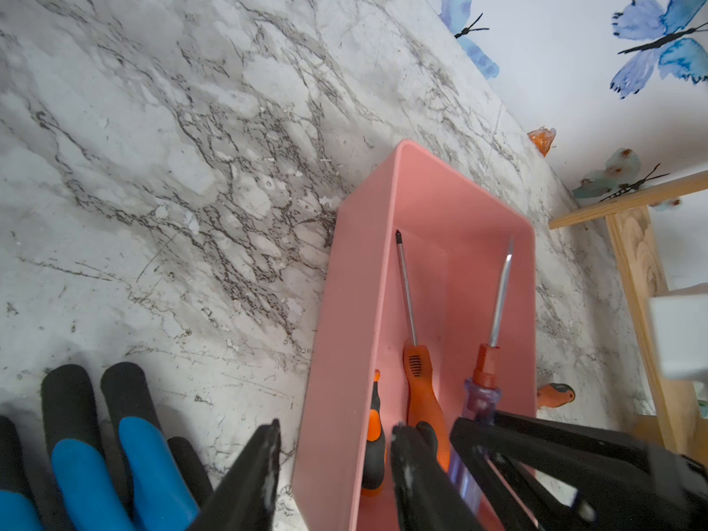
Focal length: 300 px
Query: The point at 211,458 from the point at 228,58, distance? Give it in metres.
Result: roughly 0.257 m
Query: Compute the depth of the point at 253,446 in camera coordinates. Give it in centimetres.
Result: Maybe 8.0 cm.
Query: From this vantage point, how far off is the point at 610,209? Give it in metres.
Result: Maybe 0.408 m.
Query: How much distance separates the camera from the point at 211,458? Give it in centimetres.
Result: 17.4 cm, roughly.
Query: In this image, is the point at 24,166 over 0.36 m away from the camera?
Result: no
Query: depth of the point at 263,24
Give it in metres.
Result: 0.239 m or so.
